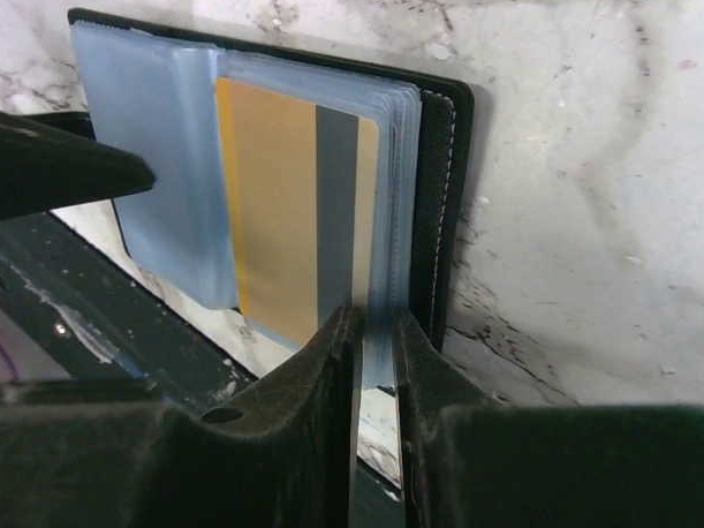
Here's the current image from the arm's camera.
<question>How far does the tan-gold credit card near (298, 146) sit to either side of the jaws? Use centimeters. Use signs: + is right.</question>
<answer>-2.0</answer>
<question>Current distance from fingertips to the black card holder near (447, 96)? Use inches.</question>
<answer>2.7</answer>
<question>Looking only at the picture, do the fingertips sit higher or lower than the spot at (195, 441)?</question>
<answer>higher</answer>
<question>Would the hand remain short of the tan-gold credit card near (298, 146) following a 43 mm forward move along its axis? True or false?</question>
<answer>false</answer>
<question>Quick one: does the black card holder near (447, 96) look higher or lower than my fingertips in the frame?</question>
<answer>higher</answer>
